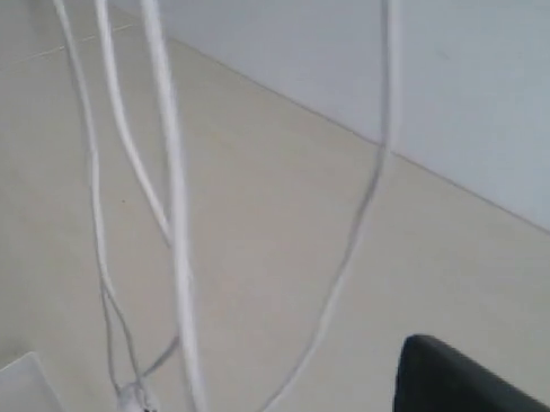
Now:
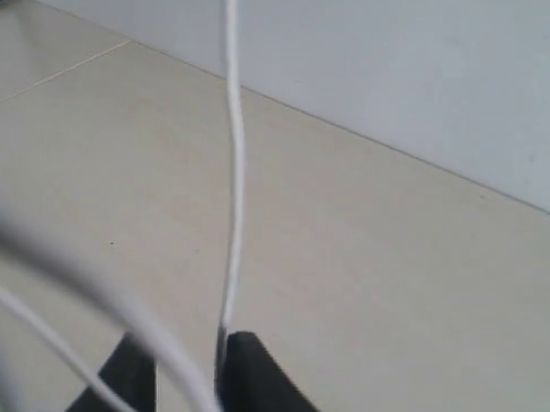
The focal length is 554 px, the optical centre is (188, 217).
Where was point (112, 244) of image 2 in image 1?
[123, 200]
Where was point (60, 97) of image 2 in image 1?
[72, 65]
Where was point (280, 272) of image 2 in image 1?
[275, 236]
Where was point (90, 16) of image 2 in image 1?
out of view
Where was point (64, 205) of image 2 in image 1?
[78, 162]
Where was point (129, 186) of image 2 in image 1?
[139, 151]
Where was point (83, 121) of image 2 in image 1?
[96, 89]
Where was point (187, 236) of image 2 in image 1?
[193, 199]
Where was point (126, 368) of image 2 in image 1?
on the gripper
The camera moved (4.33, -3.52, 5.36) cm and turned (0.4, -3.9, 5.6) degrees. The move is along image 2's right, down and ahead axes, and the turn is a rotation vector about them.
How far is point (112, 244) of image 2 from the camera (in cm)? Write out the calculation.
In image 1: (123, 200)
Lens distortion: small
With the camera's turn undone = (123, 200) rotated by (-0.4, 3.9, -5.6) degrees = (160, 209)
Parallax in x = 160 − 112 = 48 px
Pixels from centre = 160 − 188 = -28 px
Depth = (focal length × move right − pixels from centre × move ahead) ÷ parallax = (554 × 4.33 − (-28) × 5.36) ÷ 48 = (2398.82 − (-150.08)) ÷ 48 = 2548.9 ÷ 48 = 53.1 cm
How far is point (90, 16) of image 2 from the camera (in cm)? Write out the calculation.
In image 1: out of view, so can't triangulate
Depth ≈ 94.6 cm
